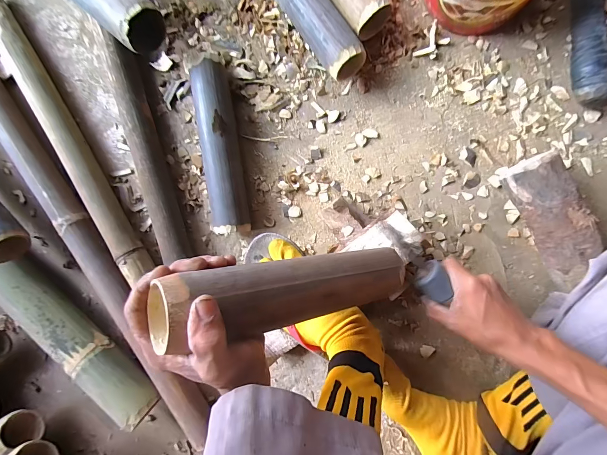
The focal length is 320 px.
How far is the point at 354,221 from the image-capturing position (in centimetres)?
46.3

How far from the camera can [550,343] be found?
1.043 ft

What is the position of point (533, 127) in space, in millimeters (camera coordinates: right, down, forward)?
(323, -141, 449)

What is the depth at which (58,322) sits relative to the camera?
19.79 inches

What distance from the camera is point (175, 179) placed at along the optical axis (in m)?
0.525

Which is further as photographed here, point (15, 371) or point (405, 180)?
point (15, 371)

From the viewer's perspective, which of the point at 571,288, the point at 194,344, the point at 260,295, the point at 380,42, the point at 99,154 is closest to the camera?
the point at 194,344

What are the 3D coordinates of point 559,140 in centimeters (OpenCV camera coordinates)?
(35.7, -12.1, 44.5)

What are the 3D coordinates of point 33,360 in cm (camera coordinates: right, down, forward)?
(-49.8, 24.5, 58.7)

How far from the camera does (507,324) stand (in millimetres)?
334

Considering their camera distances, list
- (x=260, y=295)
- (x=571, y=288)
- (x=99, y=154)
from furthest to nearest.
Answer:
(x=99, y=154), (x=571, y=288), (x=260, y=295)

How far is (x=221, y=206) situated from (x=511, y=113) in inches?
17.20

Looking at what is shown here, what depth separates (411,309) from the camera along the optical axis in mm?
483

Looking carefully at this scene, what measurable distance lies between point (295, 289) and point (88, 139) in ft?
1.566

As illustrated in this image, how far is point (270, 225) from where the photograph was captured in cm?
51.3

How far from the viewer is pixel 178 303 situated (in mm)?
206

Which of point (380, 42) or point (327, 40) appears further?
point (380, 42)

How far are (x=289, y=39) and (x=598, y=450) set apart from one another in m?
0.617

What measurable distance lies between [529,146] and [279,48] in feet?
1.291

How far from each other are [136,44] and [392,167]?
387 millimetres

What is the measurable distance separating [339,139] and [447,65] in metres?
0.185

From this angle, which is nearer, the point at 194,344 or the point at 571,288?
the point at 194,344

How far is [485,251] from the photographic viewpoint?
467mm
